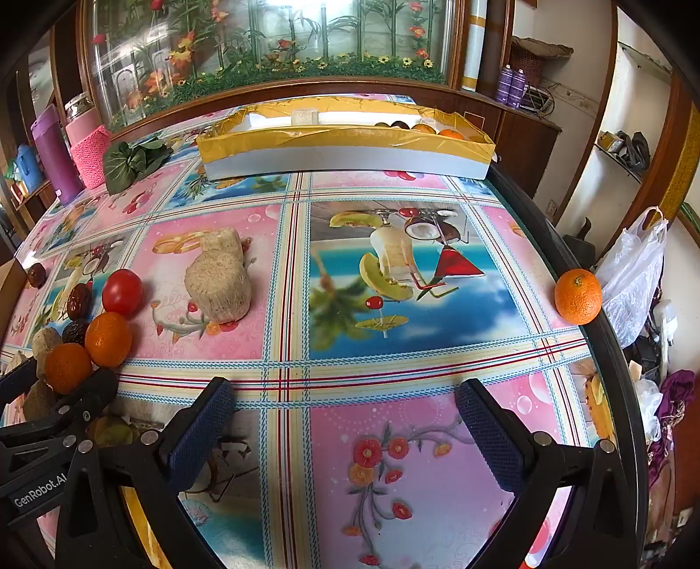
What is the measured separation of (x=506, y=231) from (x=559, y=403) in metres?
0.140

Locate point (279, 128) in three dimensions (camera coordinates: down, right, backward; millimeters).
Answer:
(-146, -55, -186)

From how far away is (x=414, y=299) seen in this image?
0.144 meters

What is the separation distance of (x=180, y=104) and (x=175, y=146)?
0.956m

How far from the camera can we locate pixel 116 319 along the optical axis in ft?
0.359

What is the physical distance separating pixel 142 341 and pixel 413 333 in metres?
0.154

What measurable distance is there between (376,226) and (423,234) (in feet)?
0.110

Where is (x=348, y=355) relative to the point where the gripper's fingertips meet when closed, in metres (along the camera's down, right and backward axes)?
(-0.012, 0.000, 0.005)

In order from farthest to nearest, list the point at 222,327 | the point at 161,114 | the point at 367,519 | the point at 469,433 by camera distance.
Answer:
the point at 161,114 > the point at 222,327 > the point at 469,433 > the point at 367,519

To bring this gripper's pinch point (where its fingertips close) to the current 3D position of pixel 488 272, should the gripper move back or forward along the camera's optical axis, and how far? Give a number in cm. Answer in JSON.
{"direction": "forward", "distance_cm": 2.7}

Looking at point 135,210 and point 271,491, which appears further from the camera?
point 135,210

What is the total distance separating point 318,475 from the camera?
9.1cm

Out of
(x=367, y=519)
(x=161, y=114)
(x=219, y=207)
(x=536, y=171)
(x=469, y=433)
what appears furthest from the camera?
(x=536, y=171)

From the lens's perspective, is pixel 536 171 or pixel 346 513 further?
pixel 536 171

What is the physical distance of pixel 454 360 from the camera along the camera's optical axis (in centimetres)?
12.2

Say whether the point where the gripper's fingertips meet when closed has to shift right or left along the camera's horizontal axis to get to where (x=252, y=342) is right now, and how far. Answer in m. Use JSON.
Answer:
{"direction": "left", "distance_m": 0.047}

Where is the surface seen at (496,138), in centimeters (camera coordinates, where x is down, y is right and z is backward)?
(-77.0, 70.8, -94.1)

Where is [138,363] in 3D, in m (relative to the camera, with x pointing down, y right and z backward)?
(0.035, -0.117, -0.116)

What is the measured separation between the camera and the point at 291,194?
0.204 metres

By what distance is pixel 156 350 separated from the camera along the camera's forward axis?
122 mm

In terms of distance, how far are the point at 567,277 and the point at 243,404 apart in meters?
0.196

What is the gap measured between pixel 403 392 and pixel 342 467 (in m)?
0.043

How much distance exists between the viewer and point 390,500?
84mm

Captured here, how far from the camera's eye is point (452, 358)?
4.82 inches

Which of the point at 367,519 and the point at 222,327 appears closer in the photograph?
the point at 367,519

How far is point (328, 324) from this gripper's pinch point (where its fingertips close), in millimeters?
28

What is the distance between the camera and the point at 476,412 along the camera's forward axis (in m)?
0.088
